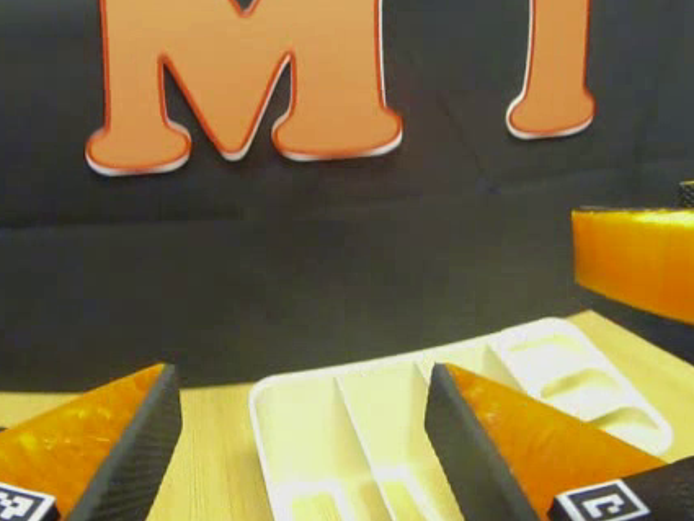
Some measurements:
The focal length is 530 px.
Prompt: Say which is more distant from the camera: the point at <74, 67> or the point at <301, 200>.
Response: the point at <301, 200>

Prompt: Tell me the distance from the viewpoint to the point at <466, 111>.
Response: 63.7 cm

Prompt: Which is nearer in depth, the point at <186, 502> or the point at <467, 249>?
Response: the point at <186, 502>

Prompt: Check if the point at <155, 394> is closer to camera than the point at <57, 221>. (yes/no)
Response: yes

